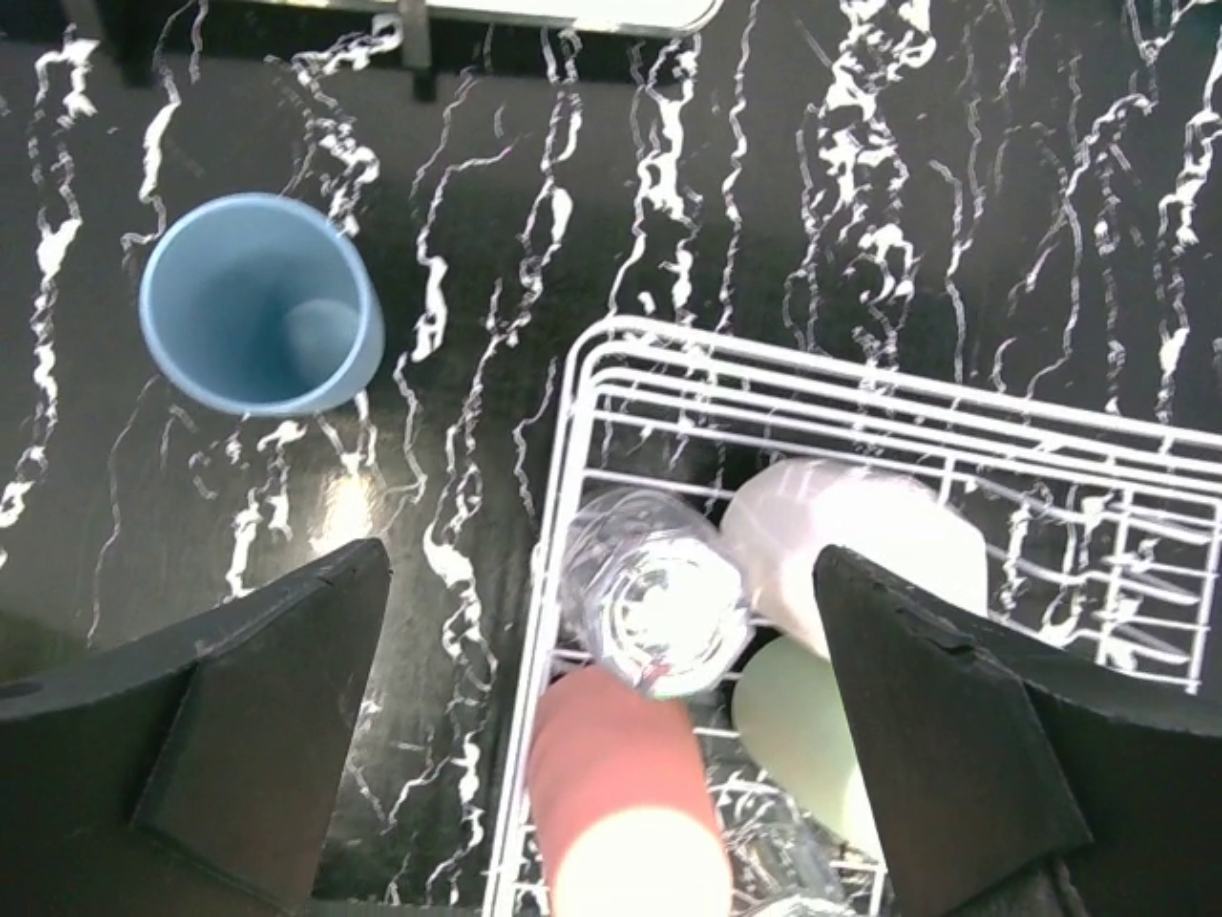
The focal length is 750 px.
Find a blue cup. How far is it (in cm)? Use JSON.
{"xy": [260, 314], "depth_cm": 34.3}
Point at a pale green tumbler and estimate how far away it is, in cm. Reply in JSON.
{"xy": [787, 707], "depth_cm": 32.5}
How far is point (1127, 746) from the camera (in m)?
0.062
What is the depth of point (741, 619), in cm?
28.6
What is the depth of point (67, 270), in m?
0.350
